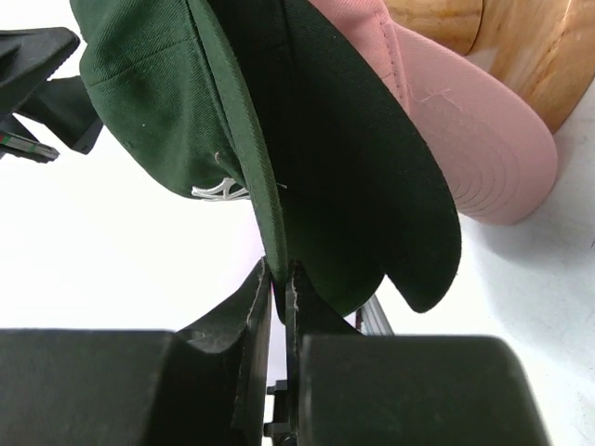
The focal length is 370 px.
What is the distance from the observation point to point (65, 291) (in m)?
0.692

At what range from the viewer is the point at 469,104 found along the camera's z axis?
6.04 inches

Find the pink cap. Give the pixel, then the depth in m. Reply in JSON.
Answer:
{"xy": [464, 139], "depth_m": 0.161}

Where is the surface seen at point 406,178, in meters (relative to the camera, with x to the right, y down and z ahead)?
(0.042, -0.019, 0.140)

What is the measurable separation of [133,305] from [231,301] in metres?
0.693

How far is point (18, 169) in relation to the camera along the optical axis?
0.635m

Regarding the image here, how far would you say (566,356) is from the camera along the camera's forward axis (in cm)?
16.5

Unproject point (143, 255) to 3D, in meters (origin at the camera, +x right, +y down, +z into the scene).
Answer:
(-0.292, 0.052, 0.686)

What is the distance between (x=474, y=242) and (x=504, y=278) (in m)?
0.042

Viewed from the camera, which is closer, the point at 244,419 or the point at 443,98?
the point at 244,419

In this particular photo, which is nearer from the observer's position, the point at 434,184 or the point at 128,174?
the point at 434,184

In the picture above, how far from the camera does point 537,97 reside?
161mm

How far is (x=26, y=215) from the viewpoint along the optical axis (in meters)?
0.657

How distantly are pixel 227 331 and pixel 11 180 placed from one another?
0.752 metres

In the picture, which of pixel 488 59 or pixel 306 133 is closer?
pixel 306 133

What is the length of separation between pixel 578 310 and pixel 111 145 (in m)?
0.680

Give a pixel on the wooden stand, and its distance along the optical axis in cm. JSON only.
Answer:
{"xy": [502, 47], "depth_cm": 18.2}

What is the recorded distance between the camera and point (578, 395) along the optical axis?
0.158 meters

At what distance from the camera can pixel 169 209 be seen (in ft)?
2.186
